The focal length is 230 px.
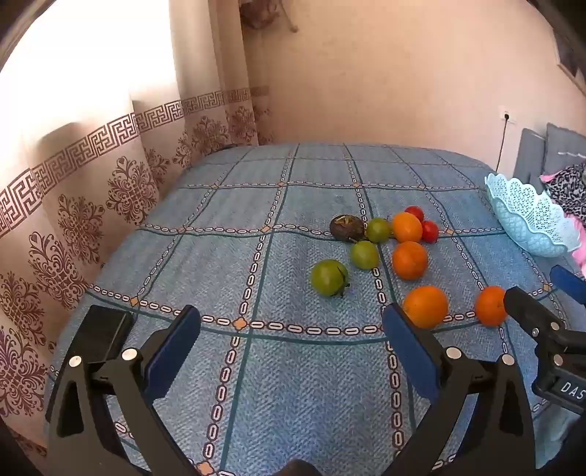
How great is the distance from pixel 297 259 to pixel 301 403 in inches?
5.68

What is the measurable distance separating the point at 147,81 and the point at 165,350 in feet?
1.834

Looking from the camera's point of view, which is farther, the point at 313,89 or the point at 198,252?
the point at 313,89

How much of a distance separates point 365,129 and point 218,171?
97.5cm

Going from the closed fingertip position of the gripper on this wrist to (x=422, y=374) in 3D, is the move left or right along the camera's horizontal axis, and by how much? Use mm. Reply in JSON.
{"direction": "right", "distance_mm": 49}

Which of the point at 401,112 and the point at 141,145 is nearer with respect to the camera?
the point at 141,145

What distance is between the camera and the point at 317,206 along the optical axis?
31.7 centimetres

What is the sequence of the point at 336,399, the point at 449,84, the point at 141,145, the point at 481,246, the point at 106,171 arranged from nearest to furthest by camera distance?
the point at 336,399 < the point at 481,246 < the point at 106,171 < the point at 141,145 < the point at 449,84

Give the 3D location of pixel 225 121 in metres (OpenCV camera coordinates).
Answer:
(-0.202, -0.376, 0.609)

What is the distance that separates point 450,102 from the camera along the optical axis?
2.769 ft

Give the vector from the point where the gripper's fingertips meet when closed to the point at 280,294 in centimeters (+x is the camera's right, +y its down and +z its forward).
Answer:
(-0.9, 1.4, 7.2)

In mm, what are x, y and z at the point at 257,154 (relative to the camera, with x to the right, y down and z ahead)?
(-77, -205, 496)

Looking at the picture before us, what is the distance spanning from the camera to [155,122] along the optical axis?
39.4 centimetres

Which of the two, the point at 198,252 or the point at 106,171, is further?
the point at 106,171

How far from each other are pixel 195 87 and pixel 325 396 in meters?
0.725

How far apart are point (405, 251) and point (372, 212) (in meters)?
0.116

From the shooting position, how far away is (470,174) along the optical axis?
0.412 meters

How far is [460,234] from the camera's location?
260mm

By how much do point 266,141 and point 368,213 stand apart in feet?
3.372

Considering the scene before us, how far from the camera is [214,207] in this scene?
12.72 inches

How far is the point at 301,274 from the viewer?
22.4 centimetres

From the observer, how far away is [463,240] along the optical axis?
0.818ft

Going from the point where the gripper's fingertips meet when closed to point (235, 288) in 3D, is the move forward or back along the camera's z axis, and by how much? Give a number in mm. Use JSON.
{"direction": "forward", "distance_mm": 78}

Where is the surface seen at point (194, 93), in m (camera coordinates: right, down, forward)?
(-0.278, -0.429, 0.502)

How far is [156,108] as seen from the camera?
38.0cm

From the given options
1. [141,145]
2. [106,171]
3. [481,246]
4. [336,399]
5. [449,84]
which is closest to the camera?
[336,399]

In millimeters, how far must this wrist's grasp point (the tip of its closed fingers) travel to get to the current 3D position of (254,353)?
65
